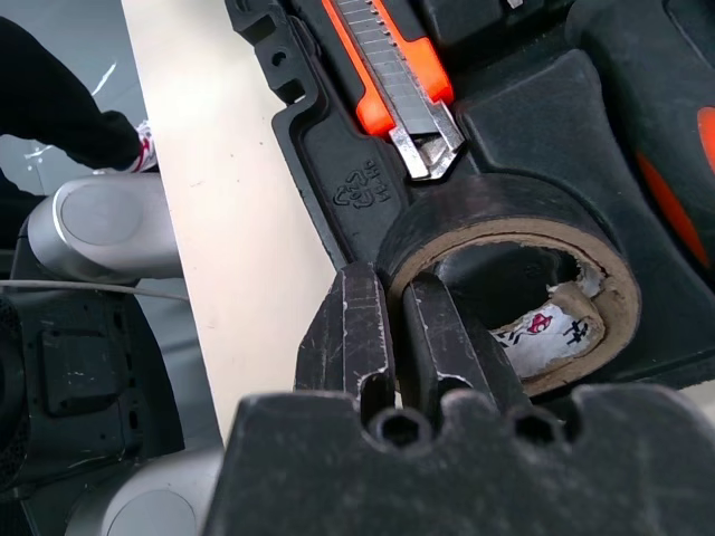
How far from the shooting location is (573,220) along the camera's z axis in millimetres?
81

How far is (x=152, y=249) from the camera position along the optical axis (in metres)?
0.361

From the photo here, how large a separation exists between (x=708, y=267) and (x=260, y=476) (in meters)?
0.112

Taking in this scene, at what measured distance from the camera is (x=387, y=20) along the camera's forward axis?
5.49 inches

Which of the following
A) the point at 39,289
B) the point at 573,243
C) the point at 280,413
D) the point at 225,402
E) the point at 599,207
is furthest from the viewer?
the point at 39,289

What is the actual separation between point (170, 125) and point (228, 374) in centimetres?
10.9

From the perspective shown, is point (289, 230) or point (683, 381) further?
point (289, 230)

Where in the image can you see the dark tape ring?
[492,212]

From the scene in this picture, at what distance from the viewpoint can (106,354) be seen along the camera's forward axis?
13.05 inches

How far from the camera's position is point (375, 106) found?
13.3cm

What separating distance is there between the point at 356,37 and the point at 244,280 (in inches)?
3.62

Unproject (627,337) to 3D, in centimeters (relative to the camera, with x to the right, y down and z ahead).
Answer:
(5.6, 1.4, 8.8)

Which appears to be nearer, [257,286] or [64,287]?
[257,286]

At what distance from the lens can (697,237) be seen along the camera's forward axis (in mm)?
103

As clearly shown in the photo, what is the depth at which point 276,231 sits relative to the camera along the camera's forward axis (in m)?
0.161

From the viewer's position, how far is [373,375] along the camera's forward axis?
2.38 inches

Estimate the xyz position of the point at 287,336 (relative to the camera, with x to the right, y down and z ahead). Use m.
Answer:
(-0.022, 0.024, 0.152)

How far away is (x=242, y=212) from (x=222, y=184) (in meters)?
0.016
